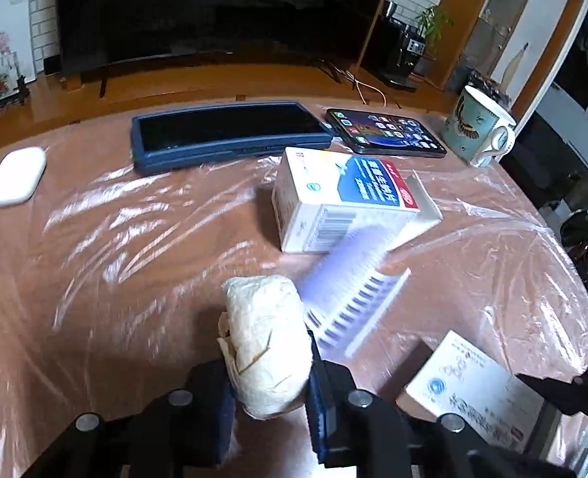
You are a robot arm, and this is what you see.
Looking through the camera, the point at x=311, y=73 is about 116.2cm away.
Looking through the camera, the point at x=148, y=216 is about 17.1cm away.
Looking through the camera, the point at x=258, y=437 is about 11.5cm away.
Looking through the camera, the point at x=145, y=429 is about 5.7cm away.
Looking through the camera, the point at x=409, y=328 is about 17.0cm away.
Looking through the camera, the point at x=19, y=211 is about 14.7cm away.
